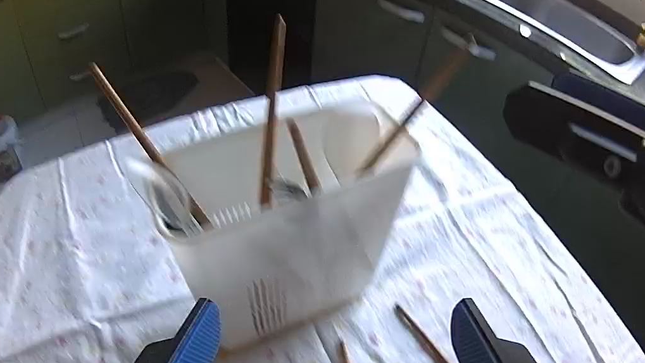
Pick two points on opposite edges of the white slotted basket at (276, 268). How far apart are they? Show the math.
True size ≈ 13.0 cm
Edge pixels: (176, 260), (411, 170)
Size in the image = √((411 - 176)² + (260 - 170)²) = 252 px
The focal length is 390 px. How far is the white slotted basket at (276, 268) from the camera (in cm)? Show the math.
Depth = focal length · true size / size in the image = 390 · 13.0 / 252 = 20.1 cm
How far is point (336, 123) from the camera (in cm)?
23.5
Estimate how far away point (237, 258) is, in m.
0.189
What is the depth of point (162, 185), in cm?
16.9
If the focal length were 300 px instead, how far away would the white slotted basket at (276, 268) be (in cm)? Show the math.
Depth = focal length · true size / size in the image = 300 · 13.0 / 252 = 15.5 cm
